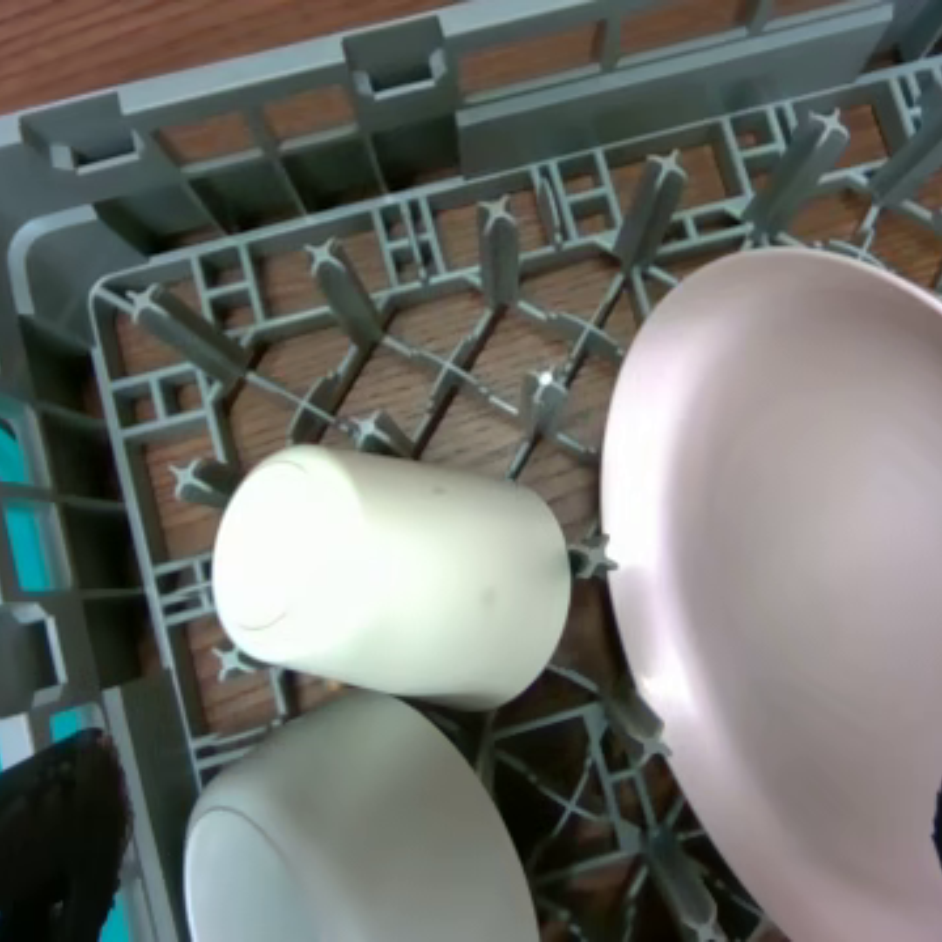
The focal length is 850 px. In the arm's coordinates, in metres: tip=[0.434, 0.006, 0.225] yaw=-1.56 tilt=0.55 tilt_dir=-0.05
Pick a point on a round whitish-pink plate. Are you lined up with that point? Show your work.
Round whitish-pink plate: pixel (898, 584)
Spot straight below the gripper: (508, 650)
Gap right in the picture ~ 0.093 m
Gap up in the picture ~ 0.021 m
Picture right, in the arm's axes = (cos(yaw), sin(yaw)) = (cos(-1.56), sin(-1.56)) = (0.011, -1.000)
Picture up, in the arm's axes = (-sin(yaw), cos(yaw)) = (1.000, 0.011)
Move = gap right * picture right + gap up * picture up = 0.093 * (0.011, -1.000) + 0.021 * (1.000, 0.011) = (0.022, -0.093) m
Target = tip + move = (0.434, 0.006) + (0.022, -0.093) = (0.456, -0.087) m
Distance to move = sqrt(0.022**2 + (-0.093)**2) = 0.096 m
Lined up (within 0.02 m)? 0.096 >= 0.02, so no
